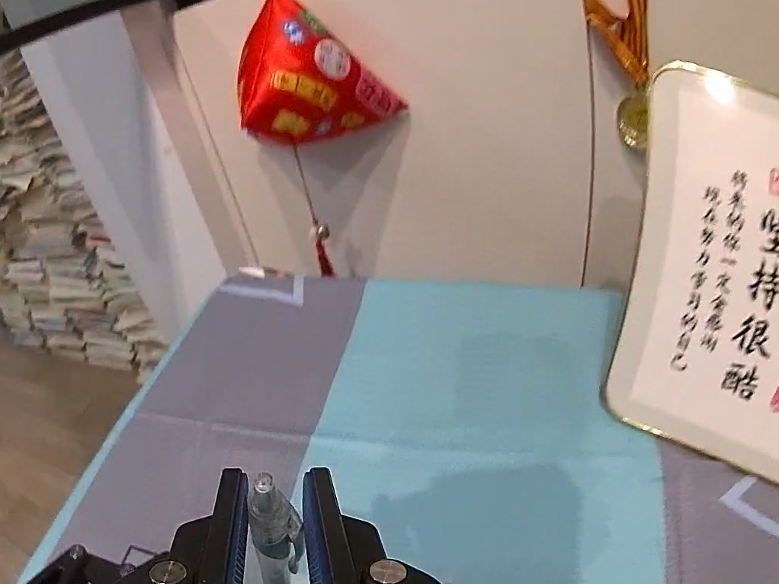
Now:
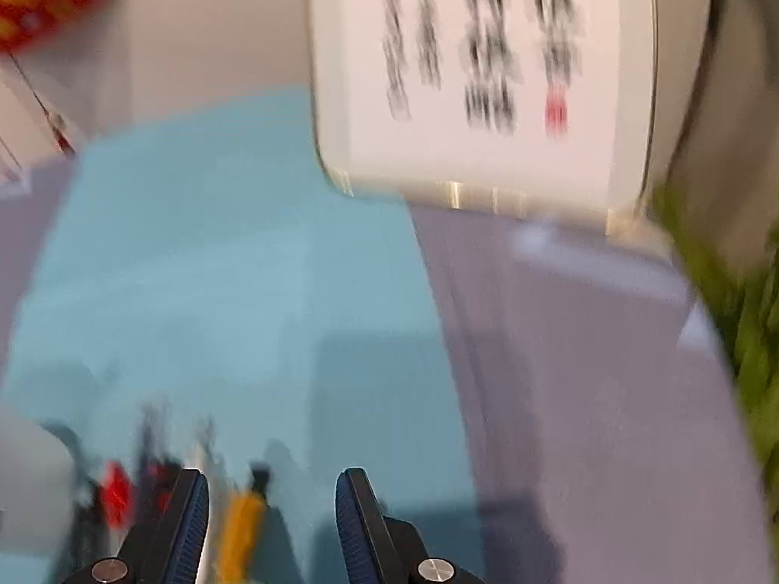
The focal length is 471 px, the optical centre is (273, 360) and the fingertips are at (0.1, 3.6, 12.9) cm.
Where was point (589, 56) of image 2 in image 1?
out of view
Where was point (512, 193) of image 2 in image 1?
[733, 460]
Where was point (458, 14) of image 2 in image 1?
[741, 303]
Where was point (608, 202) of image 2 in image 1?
out of view
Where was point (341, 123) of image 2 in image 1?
[632, 368]
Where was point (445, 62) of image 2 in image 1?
[721, 341]
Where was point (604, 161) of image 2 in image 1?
out of view
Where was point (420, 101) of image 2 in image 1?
[693, 369]
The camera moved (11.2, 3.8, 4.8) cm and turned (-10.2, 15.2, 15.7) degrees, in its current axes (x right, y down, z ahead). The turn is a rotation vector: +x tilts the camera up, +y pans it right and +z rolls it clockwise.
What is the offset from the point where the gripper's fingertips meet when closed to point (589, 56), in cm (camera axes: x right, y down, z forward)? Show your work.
Match in image 1: out of view, so can't triangulate
Depth by eye ~ 15.9 cm
Right of the camera ~ 15.9 cm
Down from the camera ~ -15.3 cm
Offset = (right, down, depth) - fingertips = (15.9, -15.3, 15.9) - (0.1, 3.6, 12.9) = (15.8, -18.9, 3.0) cm
Between the fingers? no
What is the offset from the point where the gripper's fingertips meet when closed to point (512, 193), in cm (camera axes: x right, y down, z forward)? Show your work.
Match in image 1: (733, 460)
Lens distortion: too large to triangulate
Depth by eye ~ 22.2 cm
Right of the camera ~ 13.1 cm
Down from the camera ~ -9.2 cm
Offset = (right, down, depth) - fingertips = (13.1, -9.2, 22.2) - (0.1, 3.6, 12.9) = (13.0, -12.8, 9.3) cm
Between the fingers? no
